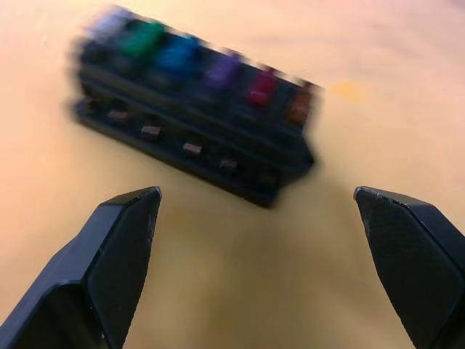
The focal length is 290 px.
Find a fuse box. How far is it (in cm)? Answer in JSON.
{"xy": [192, 137], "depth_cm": 12.3}
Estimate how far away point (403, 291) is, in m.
0.07
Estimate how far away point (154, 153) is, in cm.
12.9
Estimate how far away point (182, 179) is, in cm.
13.3
